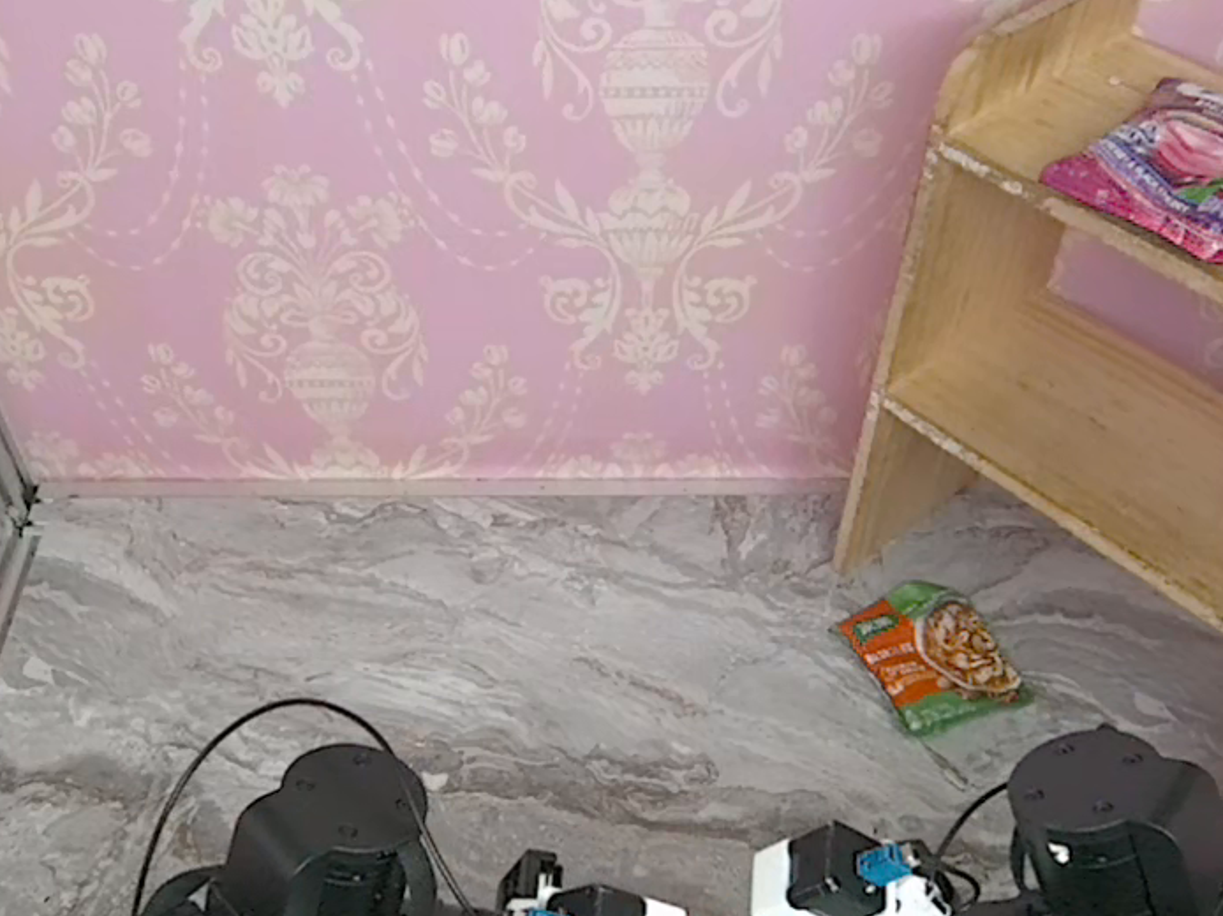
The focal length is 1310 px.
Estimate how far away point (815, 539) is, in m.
1.197
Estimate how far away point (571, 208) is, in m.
1.050
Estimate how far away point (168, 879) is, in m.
0.525
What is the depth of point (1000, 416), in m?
0.990
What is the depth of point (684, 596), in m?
1.158
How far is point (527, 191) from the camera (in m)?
1.037
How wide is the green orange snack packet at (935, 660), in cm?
12.7
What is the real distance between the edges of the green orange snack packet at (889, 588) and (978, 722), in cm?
14.4
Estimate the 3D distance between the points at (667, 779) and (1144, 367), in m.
0.496
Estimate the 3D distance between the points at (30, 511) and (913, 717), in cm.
84.5
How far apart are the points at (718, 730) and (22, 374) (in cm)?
70.0
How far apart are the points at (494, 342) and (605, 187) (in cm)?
17.6
